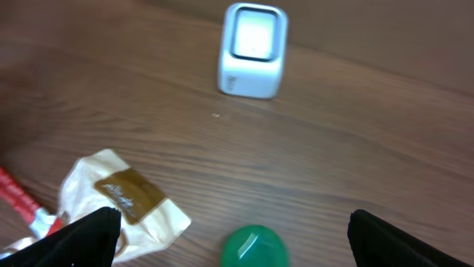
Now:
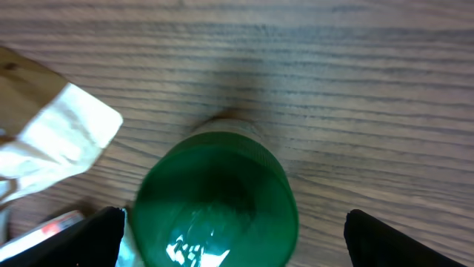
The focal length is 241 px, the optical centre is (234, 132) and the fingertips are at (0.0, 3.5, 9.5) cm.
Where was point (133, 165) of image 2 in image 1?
[188, 251]
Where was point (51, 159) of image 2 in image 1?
[152, 237]
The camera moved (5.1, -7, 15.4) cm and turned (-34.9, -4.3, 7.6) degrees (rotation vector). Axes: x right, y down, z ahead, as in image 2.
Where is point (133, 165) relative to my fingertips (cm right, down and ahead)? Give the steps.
In image 1: (188, 251)
Lens distortion: small
With the camera's turn undone = (188, 251) rotated by (34.9, 4.3, -7.6) degrees = (216, 99)
Parallax in x = 216 - 133 = 83 px
Pixels from centre = 216 - 234 = -18 px
Depth = (focal length * move right - pixels from centre * move ahead) / parallax = (241 * 5.1 - (-18) * 15.4) / 83 = (1229.1 - (-277.2)) / 83 = 1506.3 / 83 = 18.1 cm
Right of the camera = (x - centre x) * depth / focal length = (133 - 234) * 18.1 / 241 = -7.6 cm
Down from the camera = (y - centre y) * depth / focal length = (165 - 132) * 18.1 / 241 = 2.5 cm
Offset = (right, down, depth) - fingertips = (-7.6, 2.5, 18.1) - (0.0, 3.5, 9.5) = (-7.6, -1.0, 8.6) cm
Would the fingertips close on that exact spot? no
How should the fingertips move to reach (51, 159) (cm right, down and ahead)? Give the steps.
In image 1: (152, 237)
Lens distortion: small
With the camera's turn undone = (152, 237) rotated by (34.9, 4.3, -7.6) degrees = (181, 91)
Parallax in x = 181 - 51 = 130 px
Pixels from centre = 181 - 234 = -53 px
Depth = (focal length * move right - pixels from centre * move ahead) / parallax = (241 * 5.1 - (-53) * 15.4) / 130 = (1229.1 - (-816.2)) / 130 = 2045.3 / 130 = 15.7 cm
Right of the camera ≈ -12.1 cm
Down from the camera ≈ 1.8 cm
Offset = (right, down, depth) - fingertips = (-12.1, 1.8, 15.7) - (0.0, 3.5, 9.5) = (-12.1, -1.7, 6.2) cm
Would the fingertips close on that exact spot? no
